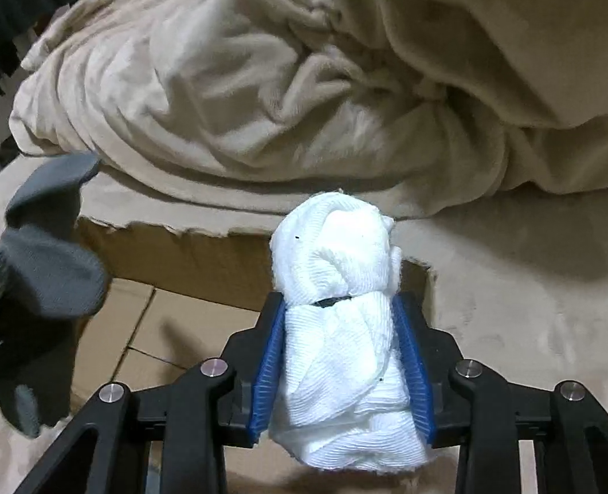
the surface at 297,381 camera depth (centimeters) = 10.0
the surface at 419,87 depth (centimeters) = 25.1
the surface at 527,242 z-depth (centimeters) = 23.6
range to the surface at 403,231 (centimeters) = 27.1
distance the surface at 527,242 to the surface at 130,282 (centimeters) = 31.9
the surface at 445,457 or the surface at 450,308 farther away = surface at 450,308
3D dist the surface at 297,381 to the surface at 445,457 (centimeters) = 11.9
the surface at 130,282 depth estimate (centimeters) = 26.6
